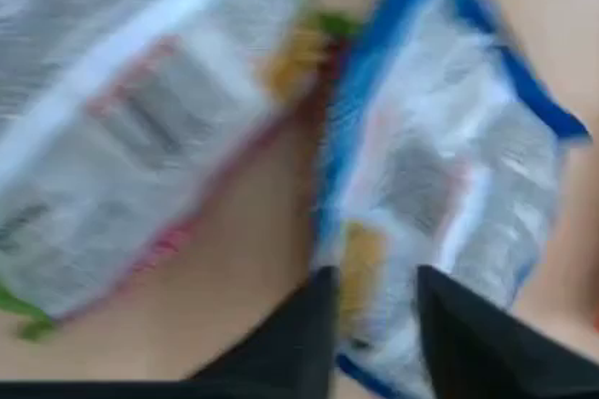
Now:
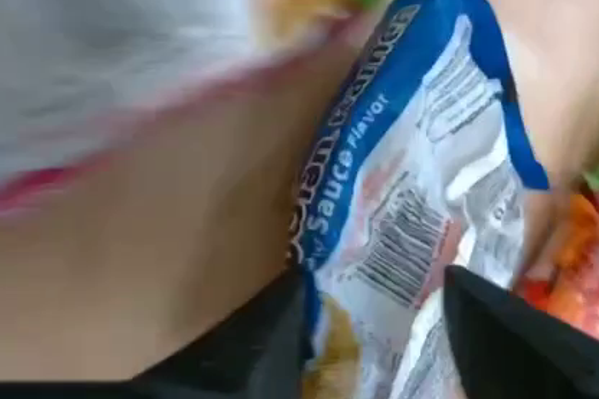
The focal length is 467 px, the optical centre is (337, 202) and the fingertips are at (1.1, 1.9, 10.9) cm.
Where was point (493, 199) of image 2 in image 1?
[507, 143]
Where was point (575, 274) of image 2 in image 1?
out of view
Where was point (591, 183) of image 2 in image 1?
out of view
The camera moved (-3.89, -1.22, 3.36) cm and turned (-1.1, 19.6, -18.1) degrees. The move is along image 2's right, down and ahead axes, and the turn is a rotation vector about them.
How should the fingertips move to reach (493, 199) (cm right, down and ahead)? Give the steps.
Same point in image 1: (507, 143)
Lens distortion: small
Without the rotation = (507, 143) rotated by (1.1, -19.6, 18.1) degrees = (353, 166)
Disparity in x = 353 - 493 = -140 px
Pixels from centre = 353 - 337 = 16 px
Depth = (focal length × move right - pixels from centre × move ahead) / disparity = (467 × (-3.89) - 16 × 3.36) / (-140) = (-1816.63 - 53.76) / (-140) = -1870.39 / (-140) = 13.4 cm
Right of the camera = (x - centre x) × depth / focal length = (493 - 337) × 13.4 / 467 = 4.5 cm
Down from the camera = (y - centre y) × depth / focal length = (199 - 202) × 13.4 / 467 = -0.1 cm
From the fingertips = (right, down, depth) - fingertips = (4.5, -0.1, 13.4) - (1.1, 1.9, 10.9) = (3.4, -2.0, 2.5) cm
Would closing now pinch that exact spot? no
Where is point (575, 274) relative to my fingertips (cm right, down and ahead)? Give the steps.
Same point in image 1: out of view, so can't triangulate
Depth ≈ 21.6 cm
Right of the camera = (x - centre x) × depth / focal length = (575 - 337) × 21.6 / 467 = 11.0 cm
Down from the camera = (y - centre y) × depth / focal length = (274 - 202) × 21.6 / 467 = 3.3 cm
From the fingertips = (right, down, depth) - fingertips = (11.0, 3.3, 21.6) - (1.1, 1.9, 10.9) = (9.9, 1.4, 10.7) cm
Would closing now pinch that exact spot? no
